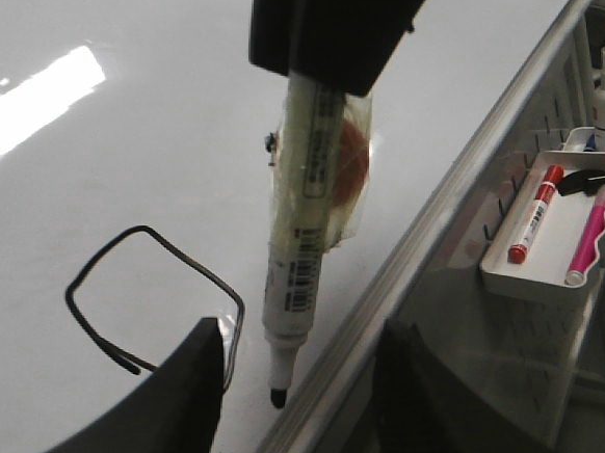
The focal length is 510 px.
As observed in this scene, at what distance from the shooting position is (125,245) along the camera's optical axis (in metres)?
0.23

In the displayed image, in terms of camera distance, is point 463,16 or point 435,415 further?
point 463,16

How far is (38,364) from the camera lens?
20.0 cm

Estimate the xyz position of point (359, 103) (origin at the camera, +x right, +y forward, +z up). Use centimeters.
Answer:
(1.4, 12.9, 3.1)

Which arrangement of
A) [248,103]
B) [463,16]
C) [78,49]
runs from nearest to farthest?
[78,49]
[248,103]
[463,16]

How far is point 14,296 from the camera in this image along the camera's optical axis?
206 millimetres

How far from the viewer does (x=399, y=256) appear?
0.30m

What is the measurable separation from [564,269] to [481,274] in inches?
2.67

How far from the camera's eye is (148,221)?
0.788ft

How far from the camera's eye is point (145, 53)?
0.28m

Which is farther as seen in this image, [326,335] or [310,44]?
[326,335]

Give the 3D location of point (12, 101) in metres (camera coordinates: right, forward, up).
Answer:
(-0.134, 0.238, 0.058)

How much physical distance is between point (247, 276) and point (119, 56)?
0.14m

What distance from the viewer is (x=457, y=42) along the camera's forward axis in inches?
16.28

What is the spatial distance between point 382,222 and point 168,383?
0.23 metres

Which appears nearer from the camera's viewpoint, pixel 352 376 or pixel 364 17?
pixel 364 17

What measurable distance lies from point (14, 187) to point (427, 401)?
206 mm

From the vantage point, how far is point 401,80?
1.195 feet

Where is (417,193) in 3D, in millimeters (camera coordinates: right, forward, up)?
(72, 322, 21)

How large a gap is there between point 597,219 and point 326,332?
344 mm

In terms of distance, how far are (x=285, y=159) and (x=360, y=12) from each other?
37mm

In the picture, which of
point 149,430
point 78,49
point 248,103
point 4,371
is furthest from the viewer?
point 248,103

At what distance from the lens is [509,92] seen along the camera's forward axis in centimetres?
39.9
